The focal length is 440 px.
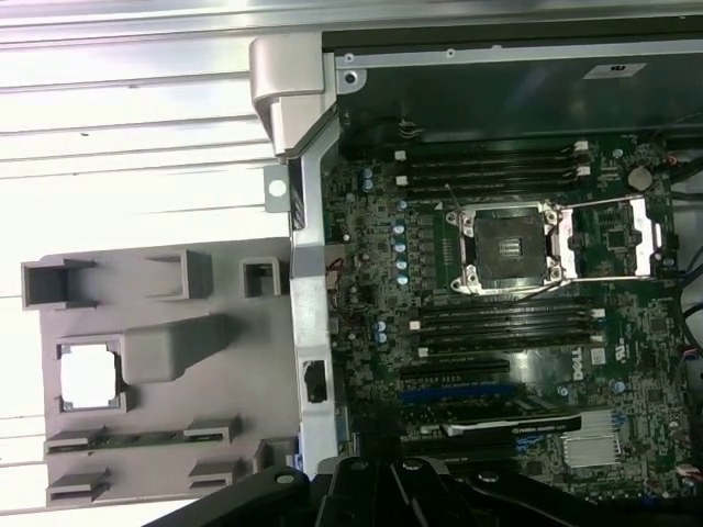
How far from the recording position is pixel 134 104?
1.236ft

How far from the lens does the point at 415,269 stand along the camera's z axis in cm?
35.9

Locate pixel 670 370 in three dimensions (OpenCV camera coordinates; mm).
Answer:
(268, 85, 360)

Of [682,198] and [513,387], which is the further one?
[682,198]

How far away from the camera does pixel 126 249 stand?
0.37 metres

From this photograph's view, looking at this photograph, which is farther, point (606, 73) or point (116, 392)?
point (116, 392)

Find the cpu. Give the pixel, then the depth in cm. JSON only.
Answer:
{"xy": [89, 377], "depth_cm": 34.6}

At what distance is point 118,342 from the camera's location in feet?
1.15

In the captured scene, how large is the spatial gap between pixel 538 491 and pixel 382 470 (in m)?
0.04

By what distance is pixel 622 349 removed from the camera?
1.181 ft

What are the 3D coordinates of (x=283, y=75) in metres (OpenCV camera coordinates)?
(-0.033, -0.094, 0.210)

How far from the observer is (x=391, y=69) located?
21.7cm

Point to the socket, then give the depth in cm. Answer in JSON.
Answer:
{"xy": [511, 247], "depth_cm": 35.8}

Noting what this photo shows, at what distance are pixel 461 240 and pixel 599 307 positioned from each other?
0.13 meters

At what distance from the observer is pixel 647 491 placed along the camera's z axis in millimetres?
357

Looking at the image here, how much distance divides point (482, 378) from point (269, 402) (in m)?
0.18

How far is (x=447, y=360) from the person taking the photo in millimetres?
355

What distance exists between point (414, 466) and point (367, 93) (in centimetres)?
20.6

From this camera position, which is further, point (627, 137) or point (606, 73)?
point (627, 137)
